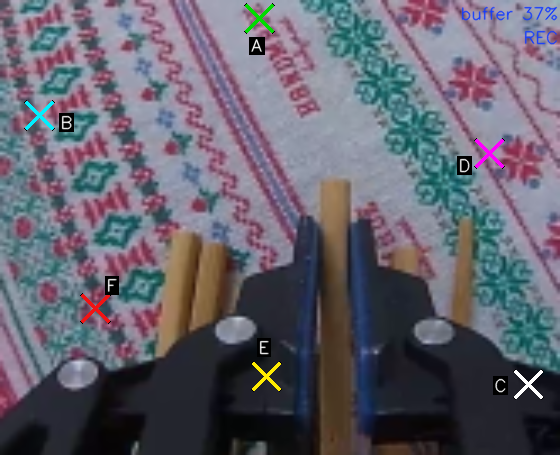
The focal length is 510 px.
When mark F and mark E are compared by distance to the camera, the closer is mark E.
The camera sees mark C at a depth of 76 millimeters.
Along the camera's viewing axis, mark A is 149 millimeters out.
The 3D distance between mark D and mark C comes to 85 millimeters.
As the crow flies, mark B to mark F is 65 millimeters.
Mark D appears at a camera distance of 141 millimeters.
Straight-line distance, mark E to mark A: 113 millimeters.
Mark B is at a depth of 152 millimeters.
